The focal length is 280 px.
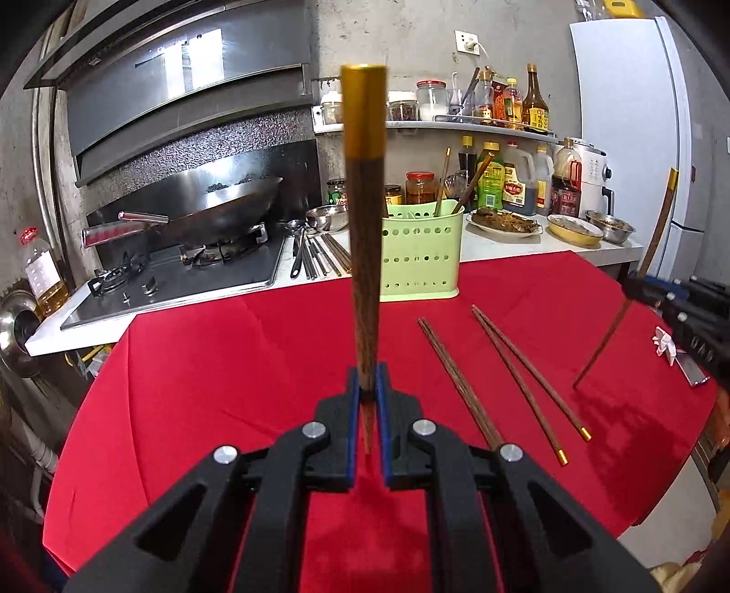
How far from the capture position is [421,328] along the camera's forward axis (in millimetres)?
359

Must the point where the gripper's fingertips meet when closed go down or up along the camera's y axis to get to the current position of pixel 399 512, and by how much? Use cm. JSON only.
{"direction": "down", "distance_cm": 12.2}

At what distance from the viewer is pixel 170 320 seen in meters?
0.418

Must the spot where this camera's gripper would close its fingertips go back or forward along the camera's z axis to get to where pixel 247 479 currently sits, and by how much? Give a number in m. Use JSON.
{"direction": "back", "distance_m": 0.069}

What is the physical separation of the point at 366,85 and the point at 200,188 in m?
0.921

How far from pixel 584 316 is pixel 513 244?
0.297m

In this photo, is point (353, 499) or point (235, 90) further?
point (235, 90)

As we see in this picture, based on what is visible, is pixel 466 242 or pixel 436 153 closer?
pixel 466 242

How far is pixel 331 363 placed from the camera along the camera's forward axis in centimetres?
31.8

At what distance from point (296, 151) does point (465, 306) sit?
0.664 metres

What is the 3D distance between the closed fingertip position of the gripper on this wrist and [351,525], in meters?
0.134

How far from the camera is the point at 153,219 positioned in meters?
0.405

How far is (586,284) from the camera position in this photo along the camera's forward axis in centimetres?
41.6

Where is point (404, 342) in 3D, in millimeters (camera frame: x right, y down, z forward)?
(50, 42, 340)

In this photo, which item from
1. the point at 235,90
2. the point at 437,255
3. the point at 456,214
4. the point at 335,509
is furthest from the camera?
the point at 235,90

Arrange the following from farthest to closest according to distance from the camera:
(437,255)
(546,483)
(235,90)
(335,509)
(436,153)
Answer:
1. (436,153)
2. (235,90)
3. (437,255)
4. (335,509)
5. (546,483)

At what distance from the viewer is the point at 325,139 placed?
72.0cm

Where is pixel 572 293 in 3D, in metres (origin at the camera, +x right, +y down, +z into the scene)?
(0.367, -0.026, 0.397)

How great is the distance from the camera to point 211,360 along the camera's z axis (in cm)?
33.1

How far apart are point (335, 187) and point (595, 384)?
0.764 m

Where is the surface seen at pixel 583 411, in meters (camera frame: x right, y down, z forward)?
(0.232, 0.110, 0.215)

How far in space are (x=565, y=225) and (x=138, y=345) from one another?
3.257ft

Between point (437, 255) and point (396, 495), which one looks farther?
point (437, 255)

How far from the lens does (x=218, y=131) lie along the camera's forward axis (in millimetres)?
637

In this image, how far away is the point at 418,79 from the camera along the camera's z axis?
2.109 feet

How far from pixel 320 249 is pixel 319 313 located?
0.261 metres

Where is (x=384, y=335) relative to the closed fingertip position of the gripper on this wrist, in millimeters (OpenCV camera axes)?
(26, 1, 223)
